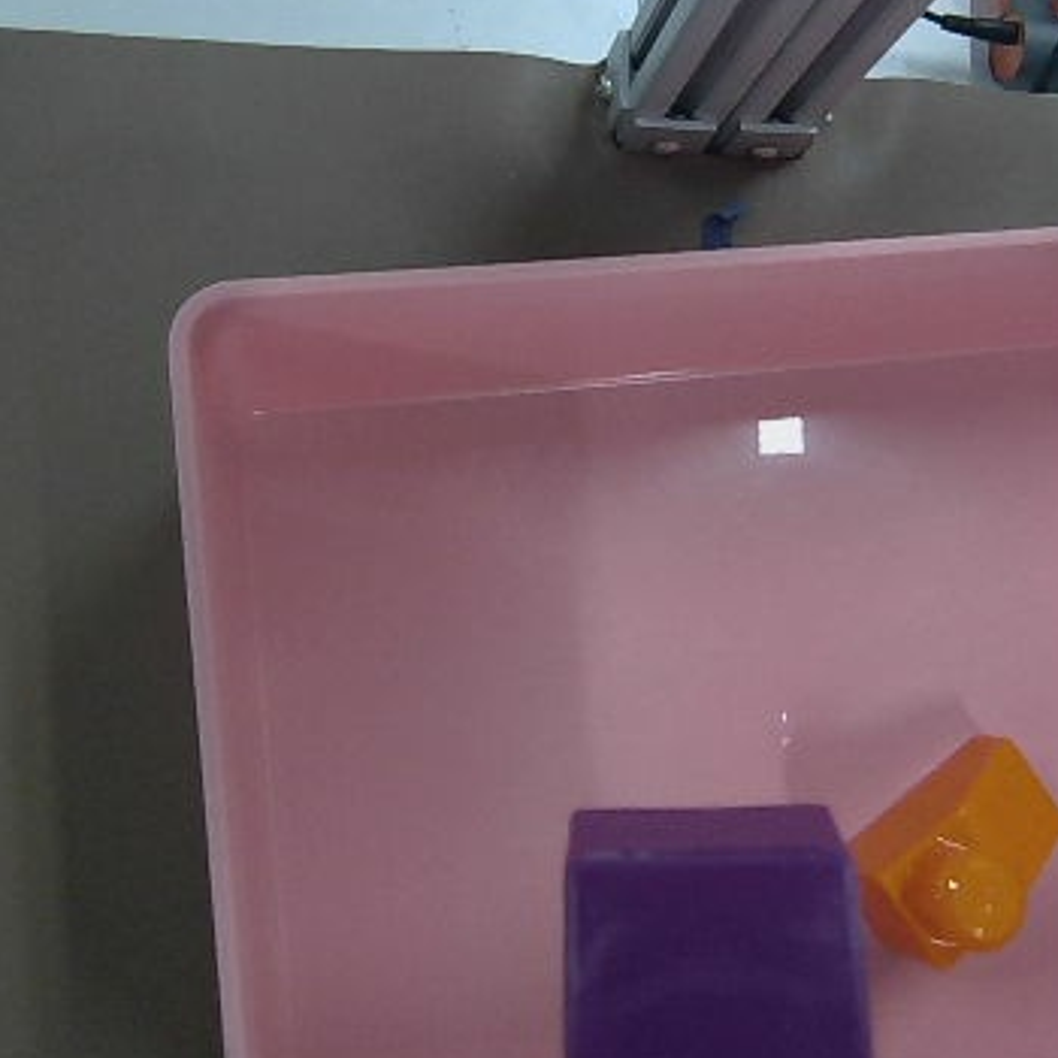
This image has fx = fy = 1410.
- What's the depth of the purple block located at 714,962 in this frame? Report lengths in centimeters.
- about 14.4 centimeters
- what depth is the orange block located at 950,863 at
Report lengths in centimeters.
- about 38.7 centimeters
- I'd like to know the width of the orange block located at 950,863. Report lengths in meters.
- about 0.065 meters
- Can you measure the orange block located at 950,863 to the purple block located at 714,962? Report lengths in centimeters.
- about 26.6 centimeters
